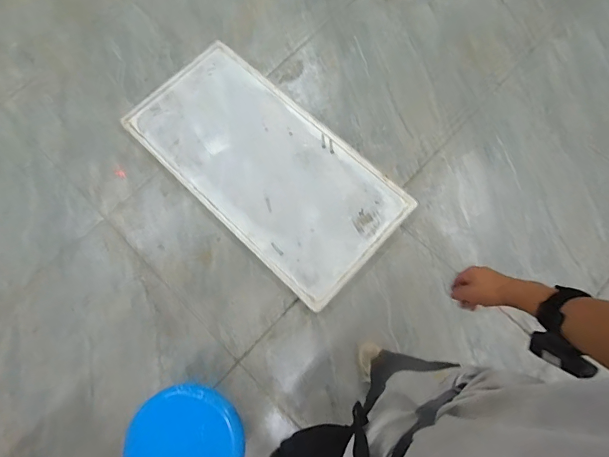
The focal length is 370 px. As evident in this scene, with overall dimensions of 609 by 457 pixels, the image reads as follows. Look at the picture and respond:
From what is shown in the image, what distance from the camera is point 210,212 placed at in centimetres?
150.3

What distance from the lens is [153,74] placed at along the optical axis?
67.82 inches

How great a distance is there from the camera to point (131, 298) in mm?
1418

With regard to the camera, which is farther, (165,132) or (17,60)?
(17,60)

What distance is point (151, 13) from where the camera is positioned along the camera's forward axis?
1.838 metres

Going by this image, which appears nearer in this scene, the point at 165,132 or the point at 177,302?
the point at 177,302

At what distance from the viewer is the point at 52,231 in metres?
1.495

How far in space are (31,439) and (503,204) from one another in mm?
1916

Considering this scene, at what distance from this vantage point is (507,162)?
150.6 centimetres

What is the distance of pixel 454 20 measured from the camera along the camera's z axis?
1727mm

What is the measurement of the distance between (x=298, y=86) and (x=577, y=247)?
1.293m

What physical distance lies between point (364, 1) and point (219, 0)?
704 mm

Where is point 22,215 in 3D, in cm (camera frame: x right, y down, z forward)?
(-114.3, -5.4, 151.9)

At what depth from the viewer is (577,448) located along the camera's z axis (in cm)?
22.6

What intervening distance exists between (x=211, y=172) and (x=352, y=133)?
0.611 meters

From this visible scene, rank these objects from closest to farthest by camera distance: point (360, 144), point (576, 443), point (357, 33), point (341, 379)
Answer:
point (576, 443)
point (341, 379)
point (360, 144)
point (357, 33)

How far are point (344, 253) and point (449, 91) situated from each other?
858 mm

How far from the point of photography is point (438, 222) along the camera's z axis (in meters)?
1.463

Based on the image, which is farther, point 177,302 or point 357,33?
point 357,33

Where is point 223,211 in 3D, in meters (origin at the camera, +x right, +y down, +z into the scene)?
(-0.318, -0.066, 1.478)

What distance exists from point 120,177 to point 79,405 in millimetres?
876

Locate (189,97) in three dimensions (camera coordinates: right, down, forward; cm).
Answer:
(-51.0, -58.1, 166.1)

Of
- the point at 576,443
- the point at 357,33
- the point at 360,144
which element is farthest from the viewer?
the point at 357,33
